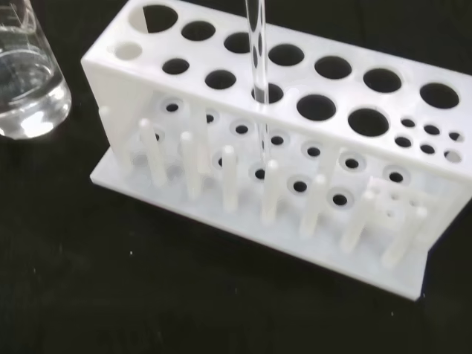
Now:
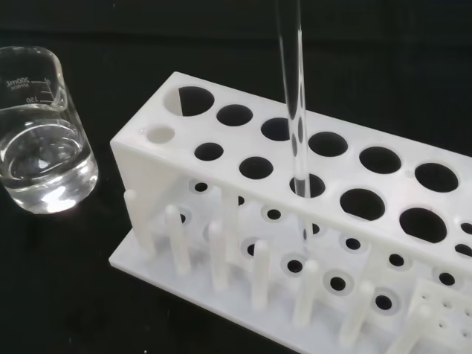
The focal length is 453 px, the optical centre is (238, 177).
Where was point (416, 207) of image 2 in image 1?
[363, 107]
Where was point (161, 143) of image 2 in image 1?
[130, 60]
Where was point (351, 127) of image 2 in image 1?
[307, 38]
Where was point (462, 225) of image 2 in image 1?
[402, 121]
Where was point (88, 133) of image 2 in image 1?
[58, 58]
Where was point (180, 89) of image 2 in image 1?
[144, 7]
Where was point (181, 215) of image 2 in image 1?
[156, 134]
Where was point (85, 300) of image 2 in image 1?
[71, 213]
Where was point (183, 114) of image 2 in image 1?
[149, 31]
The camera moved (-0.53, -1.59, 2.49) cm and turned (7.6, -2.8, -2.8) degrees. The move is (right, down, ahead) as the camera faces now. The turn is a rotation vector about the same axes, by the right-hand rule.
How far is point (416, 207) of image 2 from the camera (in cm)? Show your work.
Match in image 1: (363, 107)
Lens distortion: small
With the camera's turn undone = (363, 107) rotated by (-7.6, 2.8, 2.8) degrees = (388, 174)
Disparity in y = 174 - 207 = -33 px
Pixels from centre = 174 - 177 = -3 px
Depth = (focal length * move down - pixels from centre * move ahead) / disparity = (453 * (-1.59) - (-3) * 2.49) / (-33) = (-720.27 - (-7.47)) / (-33) = -712.8 / (-33) = 21.6 cm
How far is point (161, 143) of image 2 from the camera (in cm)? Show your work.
Match in image 1: (130, 60)
Lens distortion: small
With the camera's turn undone = (130, 60) rotated by (-7.6, 2.8, 2.8) degrees = (160, 119)
Disparity in y = 119 - 143 = -24 px
Pixels from centre = 119 - 177 = -58 px
Depth = (focal length * move down - pixels from centre * move ahead) / disparity = (453 * (-1.59) - (-58) * 2.49) / (-24) = (-720.27 - (-144.42)) / (-24) = -575.85 / (-24) = 24.0 cm
